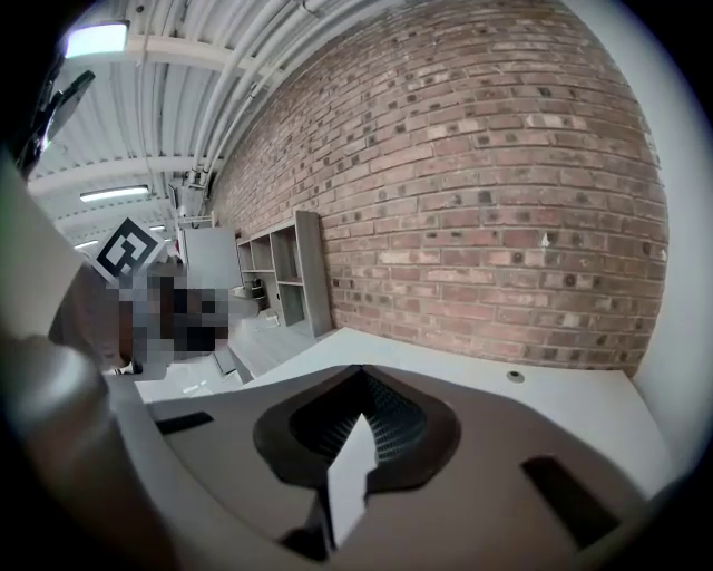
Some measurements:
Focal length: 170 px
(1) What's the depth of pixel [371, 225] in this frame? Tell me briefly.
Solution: It's roughly 62.4 cm from the lens.
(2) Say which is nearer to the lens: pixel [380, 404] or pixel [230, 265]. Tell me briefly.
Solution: Pixel [380, 404], I think.
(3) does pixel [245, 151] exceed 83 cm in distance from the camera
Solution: Yes
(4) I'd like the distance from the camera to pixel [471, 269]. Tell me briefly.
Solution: It's about 45.2 cm away.
